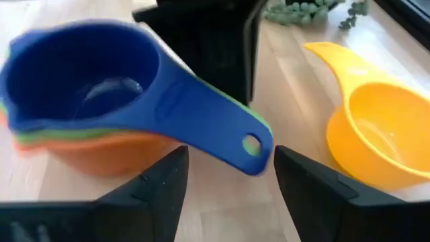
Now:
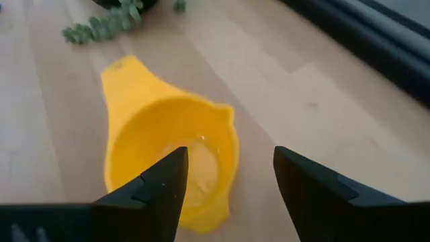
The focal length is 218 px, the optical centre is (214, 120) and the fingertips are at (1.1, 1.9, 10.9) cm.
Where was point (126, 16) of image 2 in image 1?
[311, 13]
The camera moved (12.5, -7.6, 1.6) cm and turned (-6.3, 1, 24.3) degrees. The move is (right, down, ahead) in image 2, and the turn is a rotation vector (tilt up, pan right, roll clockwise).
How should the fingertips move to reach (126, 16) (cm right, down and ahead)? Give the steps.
In image 1: (311, 13)
Lens distortion: small
Corrected for the turn = (311, 13) rotated by (6.3, -1, -24.3) degrees = (252, -50)
Shift in x = 252 − 126 = 126 px
Pixels from centre = 252 − 214 = 38 px
Depth = (focal length × move right − pixels from centre × move ahead) / shift = (218 × 12.5 − 38 × 1.6) / 126 = (2725 − 60.8) / 126 = 2664.2 / 126 = 21.1 cm
Right of the camera ≈ -8.6 cm
Down from the camera ≈ -10.2 cm
Offset = (right, down, depth) − fingertips = (-8.6, -10.2, 21.1) − (1.1, 1.9, 10.9) = (-9.7, -12.1, 10.2) cm
Between the fingers? no
